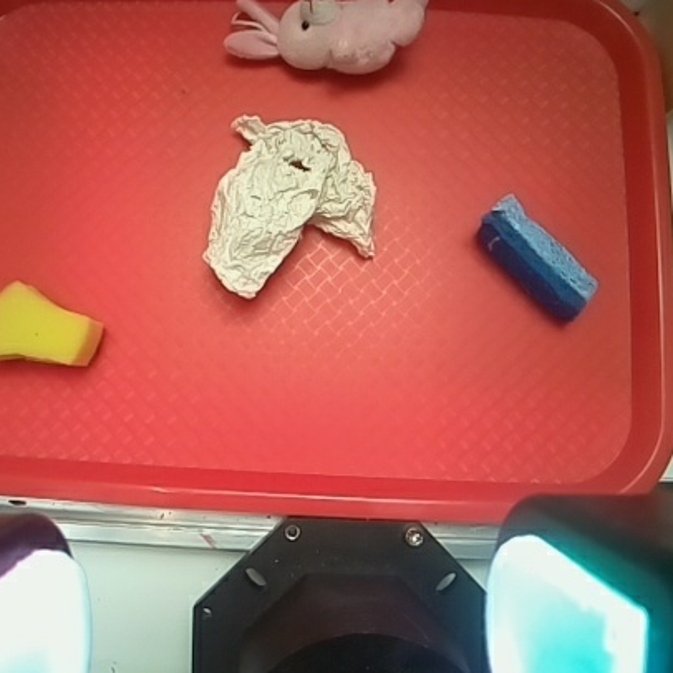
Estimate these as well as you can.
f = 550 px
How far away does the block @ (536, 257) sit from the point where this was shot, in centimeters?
The depth is 28.5 cm.
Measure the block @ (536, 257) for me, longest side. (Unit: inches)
Around 2.9 in, longest side.
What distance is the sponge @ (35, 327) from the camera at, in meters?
Roughly 0.289 m.
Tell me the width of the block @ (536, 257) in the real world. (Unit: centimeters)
Close to 3.1 cm.
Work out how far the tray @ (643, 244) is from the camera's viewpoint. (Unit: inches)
I'd say 11.7 in.
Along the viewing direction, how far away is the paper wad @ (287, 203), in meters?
Its depth is about 0.293 m.
